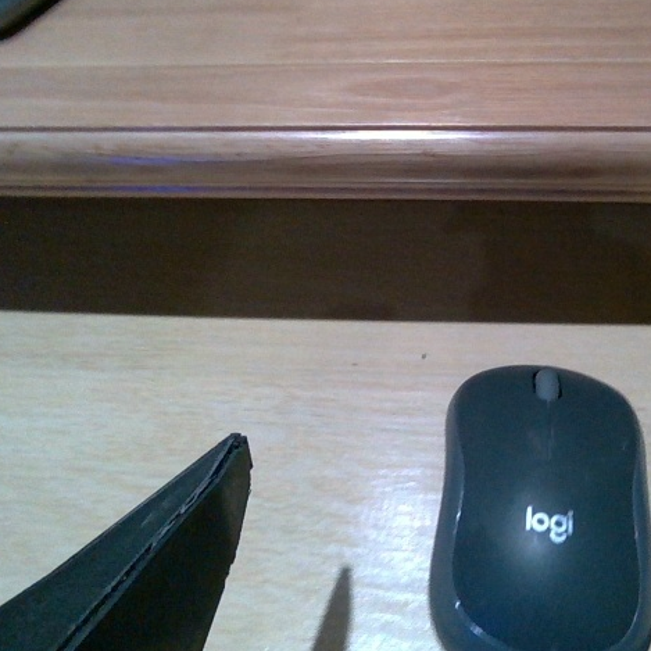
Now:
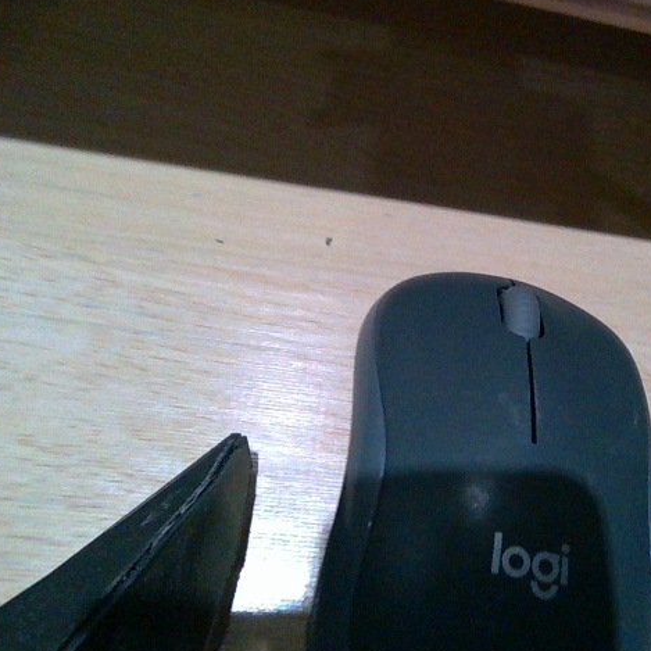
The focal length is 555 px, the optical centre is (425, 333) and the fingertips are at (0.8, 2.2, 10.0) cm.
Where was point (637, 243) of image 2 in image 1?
out of view
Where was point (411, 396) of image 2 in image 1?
[477, 441]
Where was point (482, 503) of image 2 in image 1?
[520, 491]
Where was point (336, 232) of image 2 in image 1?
[429, 349]
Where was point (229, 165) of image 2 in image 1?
[360, 315]
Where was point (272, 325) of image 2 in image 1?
[393, 414]
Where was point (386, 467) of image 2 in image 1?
[464, 481]
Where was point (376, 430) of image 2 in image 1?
[459, 462]
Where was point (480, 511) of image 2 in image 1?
[521, 499]
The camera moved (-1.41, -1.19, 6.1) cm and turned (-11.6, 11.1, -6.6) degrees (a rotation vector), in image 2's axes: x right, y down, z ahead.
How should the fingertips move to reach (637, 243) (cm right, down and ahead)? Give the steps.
Same point in image 1: out of view, so can't triangulate
Estimated depth ≈ 15.5 cm
Right of the camera = (x - centre x) · depth / focal length = (637 - 425) · 15.5 / 555 = 5.9 cm
Down from the camera = (y - centre y) · depth / focal length = (243 - 333) · 15.5 / 555 = -2.5 cm
From the fingertips = (right, down, depth) - fingertips = (5.9, -2.5, 15.5) - (0.8, 2.2, 10.0) = (5.1, -4.7, 5.5) cm
Would closing now pinch that exact spot? no
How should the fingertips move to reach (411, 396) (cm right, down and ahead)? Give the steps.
Same point in image 1: (477, 441)
Lens distortion: small
Without the rotation = (477, 441) rotated by (11.6, -11.1, 6.6) degrees = (363, 326)
Disparity in y = 326 - 396 = -70 px
Pixels from centre = 326 - 333 = -7 px
Depth = (focal length · move down - pixels from centre · move ahead) / disparity = (555 · (-1.19) - (-7) · 6.1) / (-70) = (-660.45 - (-42.7)) / (-70) = -617.75 / (-70) = 8.8 cm
Right of the camera = (x - centre x) · depth / focal length = (411 - 425) · 8.8 / 555 = -0.2 cm
Down from the camera = (y - centre y) · depth / focal length = (396 - 333) · 8.8 / 555 = 1.0 cm
From the fingertips = (right, down, depth) - fingertips = (-0.2, 1.0, 8.8) - (0.8, 2.2, 10.0) = (-1.0, -1.2, -1.2) cm
Would closing now pinch that exact spot? maybe
